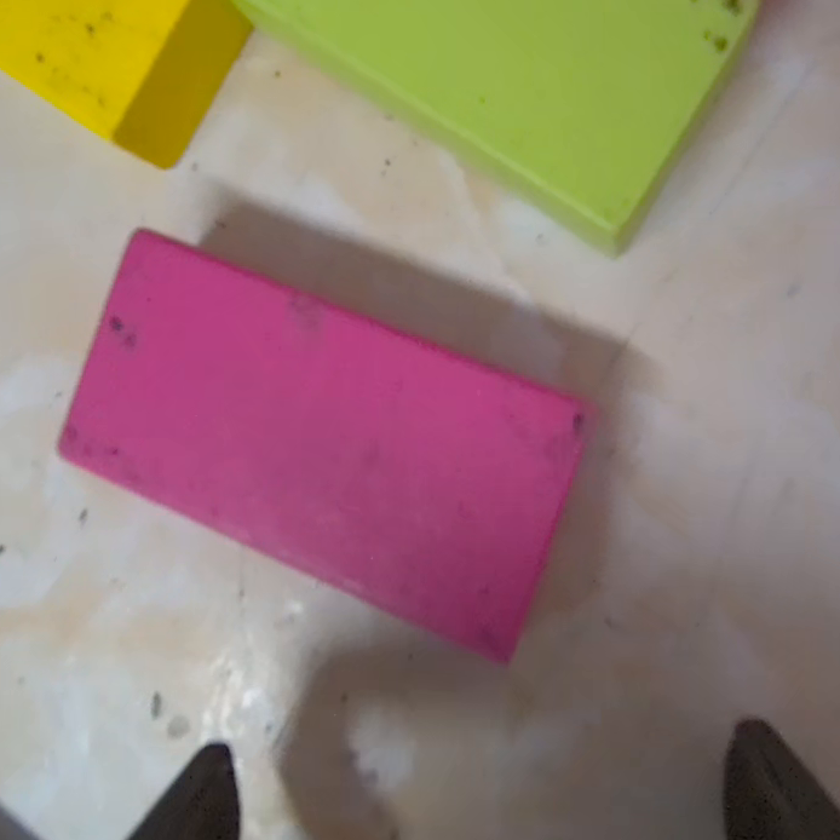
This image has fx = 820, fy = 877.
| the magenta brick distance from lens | 94 mm |
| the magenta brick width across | 28 mm |
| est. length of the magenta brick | 60 mm |
